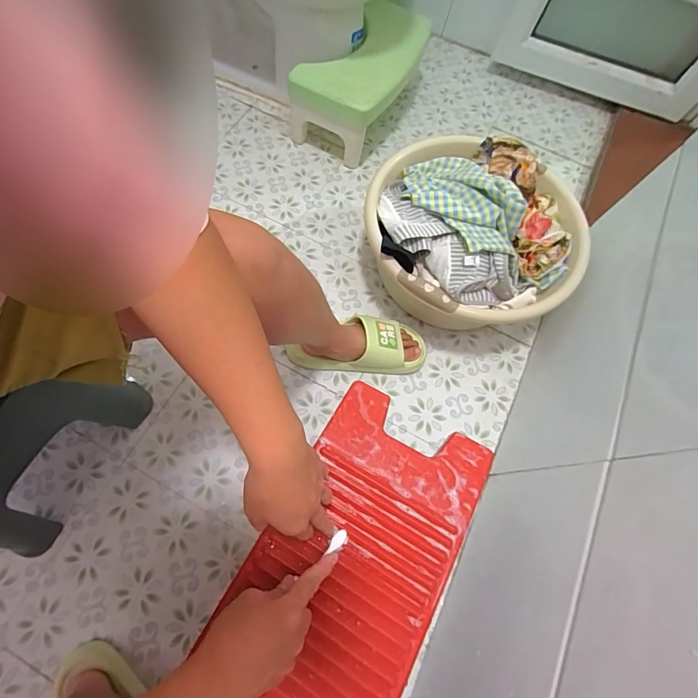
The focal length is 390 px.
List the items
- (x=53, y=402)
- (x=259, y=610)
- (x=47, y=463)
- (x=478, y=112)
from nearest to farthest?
(x=259, y=610) < (x=53, y=402) < (x=47, y=463) < (x=478, y=112)

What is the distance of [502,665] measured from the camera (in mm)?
598

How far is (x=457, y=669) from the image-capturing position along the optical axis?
0.616 meters

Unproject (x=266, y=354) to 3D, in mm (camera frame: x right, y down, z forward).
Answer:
(-64, 5, 294)

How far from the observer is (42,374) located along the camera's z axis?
38.3cm

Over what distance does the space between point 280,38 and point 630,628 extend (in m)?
1.310

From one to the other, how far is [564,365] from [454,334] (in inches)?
8.46

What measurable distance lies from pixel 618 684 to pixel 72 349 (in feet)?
1.980

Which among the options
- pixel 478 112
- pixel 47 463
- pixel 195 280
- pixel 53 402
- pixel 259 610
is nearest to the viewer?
pixel 195 280

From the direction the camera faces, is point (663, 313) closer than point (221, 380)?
No

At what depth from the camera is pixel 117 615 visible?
585 mm

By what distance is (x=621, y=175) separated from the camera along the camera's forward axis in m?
1.138

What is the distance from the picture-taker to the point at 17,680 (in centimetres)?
53.7

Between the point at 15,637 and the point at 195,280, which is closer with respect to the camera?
the point at 195,280

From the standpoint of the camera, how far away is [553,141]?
3.710 feet

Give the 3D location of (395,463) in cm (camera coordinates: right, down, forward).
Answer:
(5.5, 14.0, 47.4)

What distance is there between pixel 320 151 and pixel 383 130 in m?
0.188

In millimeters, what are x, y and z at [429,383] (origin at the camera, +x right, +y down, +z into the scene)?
(162, 72, 810)

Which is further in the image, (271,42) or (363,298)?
(271,42)

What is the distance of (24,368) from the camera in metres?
0.362

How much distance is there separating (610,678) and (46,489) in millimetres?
818

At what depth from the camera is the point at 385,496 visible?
456mm

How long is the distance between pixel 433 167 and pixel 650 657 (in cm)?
80.2
